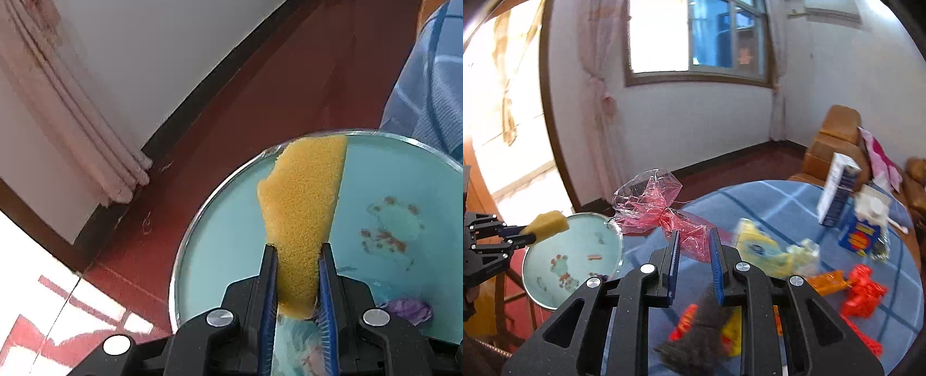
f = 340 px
1. If I'm looking through this camera, how far away is the yellow sponge at column 304, row 212? A rough figure will do.
roughly 12 centimeters
2. is the spot at column 147, row 298 more distant from the lens than the spot at column 441, row 293
Write 1 for yes and 0 for no.
1
3. Roughly how far is the yellow sponge at column 304, row 212 from the spot at column 451, row 248 in the actual scene? A rough figure will do.
roughly 18 centimeters
